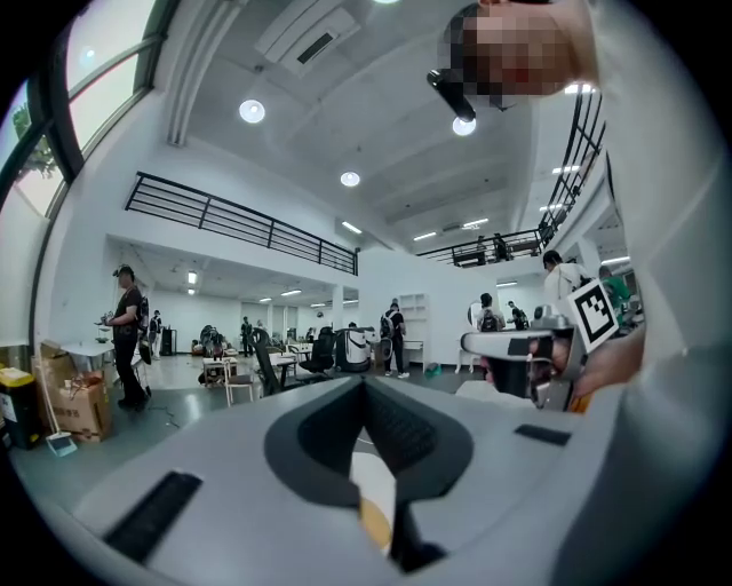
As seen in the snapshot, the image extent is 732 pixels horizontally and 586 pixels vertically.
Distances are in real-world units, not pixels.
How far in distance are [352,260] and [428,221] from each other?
4.53 m

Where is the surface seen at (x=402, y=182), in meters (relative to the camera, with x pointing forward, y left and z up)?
(5.459, -1.366, 3.932)

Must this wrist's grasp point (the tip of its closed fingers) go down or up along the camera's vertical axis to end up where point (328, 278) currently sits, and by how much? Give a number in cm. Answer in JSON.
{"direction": "up", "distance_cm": 45.4}

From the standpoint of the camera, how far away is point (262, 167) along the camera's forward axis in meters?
3.35

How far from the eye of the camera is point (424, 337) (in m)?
4.12

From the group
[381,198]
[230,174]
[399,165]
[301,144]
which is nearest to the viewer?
[230,174]

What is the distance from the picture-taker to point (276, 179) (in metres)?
3.78

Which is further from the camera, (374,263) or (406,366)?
(374,263)

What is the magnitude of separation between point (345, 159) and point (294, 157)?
5.060 ft

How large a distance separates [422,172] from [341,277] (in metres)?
4.50

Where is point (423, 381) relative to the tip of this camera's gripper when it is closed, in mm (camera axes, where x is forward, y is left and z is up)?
(2882, -1143, -1653)

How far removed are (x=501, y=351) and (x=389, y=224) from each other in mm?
8606

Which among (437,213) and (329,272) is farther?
(437,213)

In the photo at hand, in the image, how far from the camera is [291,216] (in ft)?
13.81

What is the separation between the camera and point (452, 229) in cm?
779.6

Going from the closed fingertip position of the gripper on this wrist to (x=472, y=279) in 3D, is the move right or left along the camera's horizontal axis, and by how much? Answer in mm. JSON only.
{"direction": "right", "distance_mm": 2634}

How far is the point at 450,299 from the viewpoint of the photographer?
13.031ft

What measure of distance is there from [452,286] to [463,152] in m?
4.26

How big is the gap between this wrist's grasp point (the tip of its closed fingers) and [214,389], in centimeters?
375.2

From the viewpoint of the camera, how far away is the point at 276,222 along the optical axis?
378.9 cm

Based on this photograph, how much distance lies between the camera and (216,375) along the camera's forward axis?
2634mm

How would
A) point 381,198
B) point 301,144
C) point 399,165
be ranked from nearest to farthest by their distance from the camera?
point 301,144
point 399,165
point 381,198

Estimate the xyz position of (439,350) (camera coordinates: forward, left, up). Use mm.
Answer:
(3909, -1865, -1426)

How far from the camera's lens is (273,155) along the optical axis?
3555 millimetres

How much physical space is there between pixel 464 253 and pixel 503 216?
417.8 centimetres

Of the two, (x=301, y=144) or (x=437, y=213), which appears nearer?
(x=301, y=144)

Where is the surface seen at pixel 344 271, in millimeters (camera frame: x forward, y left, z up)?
(5417, 597, 666)
